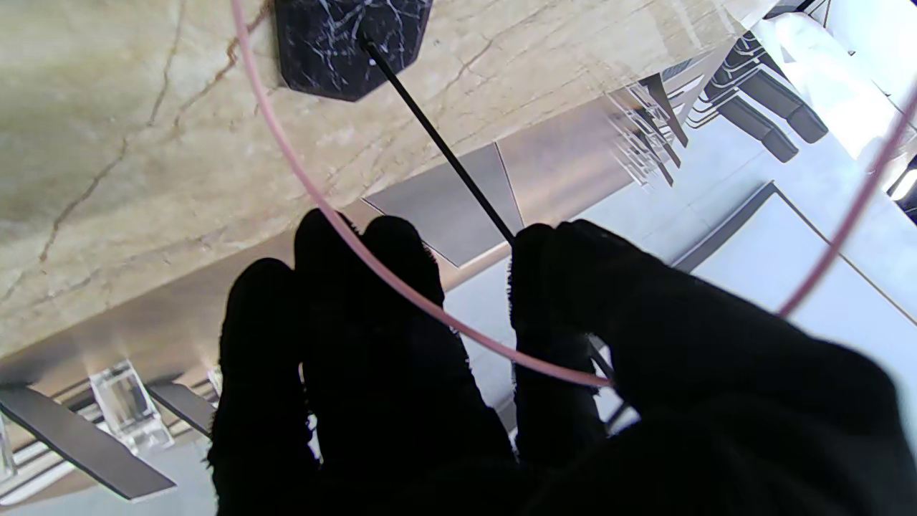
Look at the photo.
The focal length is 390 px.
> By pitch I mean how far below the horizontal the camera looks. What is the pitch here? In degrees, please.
10°
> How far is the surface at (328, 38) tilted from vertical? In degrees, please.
86°
